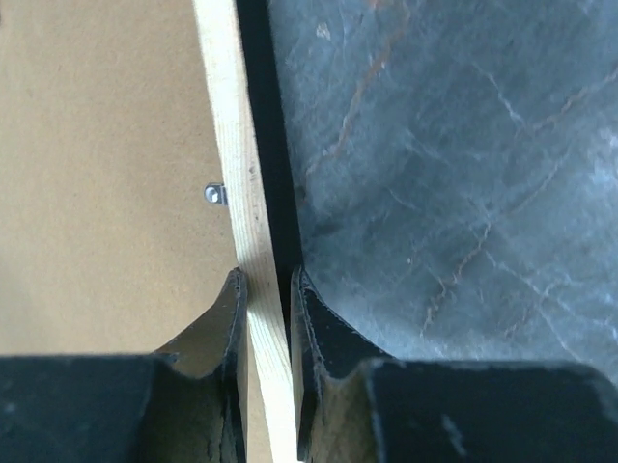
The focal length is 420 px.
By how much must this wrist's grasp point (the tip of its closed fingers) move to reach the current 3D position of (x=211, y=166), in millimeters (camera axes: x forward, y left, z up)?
(7, 24, 42)

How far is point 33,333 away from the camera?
252 millimetres

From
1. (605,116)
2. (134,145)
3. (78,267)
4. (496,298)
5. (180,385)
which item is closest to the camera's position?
(180,385)

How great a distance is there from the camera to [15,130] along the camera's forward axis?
206 millimetres

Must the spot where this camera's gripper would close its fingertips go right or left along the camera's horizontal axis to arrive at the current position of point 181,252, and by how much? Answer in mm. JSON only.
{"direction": "left", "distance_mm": 42}

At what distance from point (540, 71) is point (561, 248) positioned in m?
0.048

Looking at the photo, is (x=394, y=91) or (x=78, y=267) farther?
(x=78, y=267)

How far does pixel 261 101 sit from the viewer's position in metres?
0.137

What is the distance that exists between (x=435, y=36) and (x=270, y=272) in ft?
0.287

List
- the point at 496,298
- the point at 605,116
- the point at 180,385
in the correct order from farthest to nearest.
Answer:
1. the point at 496,298
2. the point at 605,116
3. the point at 180,385

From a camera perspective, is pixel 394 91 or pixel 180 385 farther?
pixel 394 91

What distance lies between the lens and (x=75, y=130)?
185mm

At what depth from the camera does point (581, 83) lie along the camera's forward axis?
108 millimetres

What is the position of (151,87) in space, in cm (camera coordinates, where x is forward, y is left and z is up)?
(15.9, 6.2, 5.7)

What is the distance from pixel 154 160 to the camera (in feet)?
0.550

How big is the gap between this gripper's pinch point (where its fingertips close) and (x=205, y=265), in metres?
0.038

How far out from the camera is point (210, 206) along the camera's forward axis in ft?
0.530

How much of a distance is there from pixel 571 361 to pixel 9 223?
27.8 centimetres

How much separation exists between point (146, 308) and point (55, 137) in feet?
0.308

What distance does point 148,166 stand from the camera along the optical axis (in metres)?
0.170

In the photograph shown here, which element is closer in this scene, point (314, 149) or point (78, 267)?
point (314, 149)

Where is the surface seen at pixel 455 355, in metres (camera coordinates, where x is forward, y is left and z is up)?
(0.142, -0.048, -0.041)

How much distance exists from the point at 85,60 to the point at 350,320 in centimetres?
15.4

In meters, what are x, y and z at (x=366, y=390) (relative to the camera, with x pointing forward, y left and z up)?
(0.033, -0.004, -0.012)

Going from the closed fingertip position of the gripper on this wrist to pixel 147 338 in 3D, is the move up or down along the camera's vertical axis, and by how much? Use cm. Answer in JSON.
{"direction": "down", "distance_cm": 3.5}

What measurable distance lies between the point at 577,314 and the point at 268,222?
0.312 ft

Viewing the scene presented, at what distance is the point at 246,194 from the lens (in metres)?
0.141
